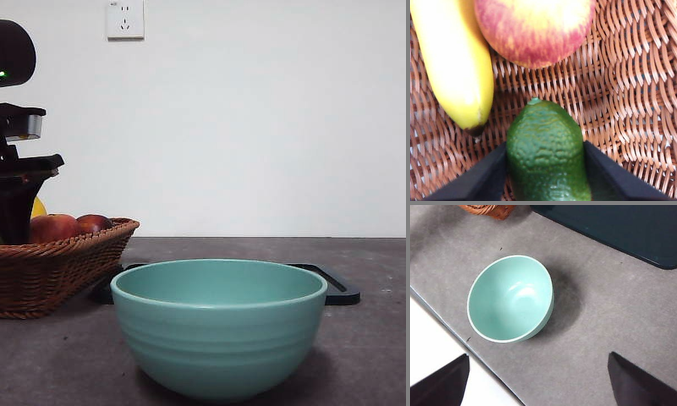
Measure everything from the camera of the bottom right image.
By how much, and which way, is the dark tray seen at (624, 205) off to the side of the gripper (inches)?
It's 4.9in to the right.
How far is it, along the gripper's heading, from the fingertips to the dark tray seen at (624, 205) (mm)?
292mm more.
